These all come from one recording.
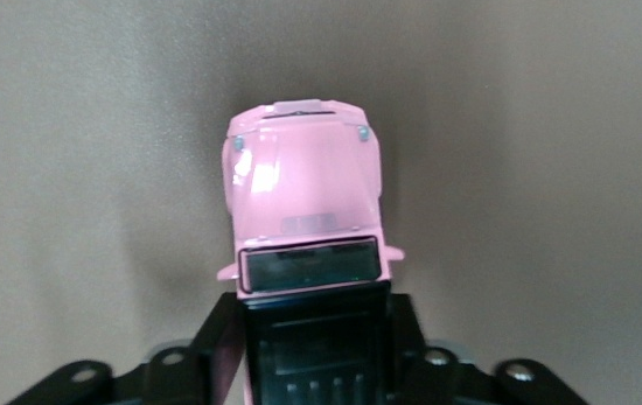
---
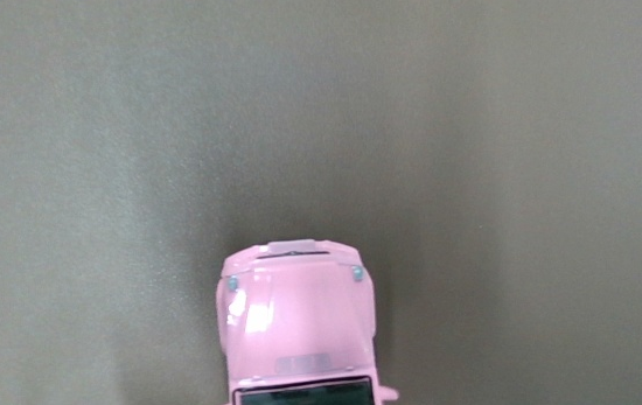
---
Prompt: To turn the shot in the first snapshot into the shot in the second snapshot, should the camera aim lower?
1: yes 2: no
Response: 2: no

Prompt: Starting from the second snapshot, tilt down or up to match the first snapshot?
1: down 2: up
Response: 1: down

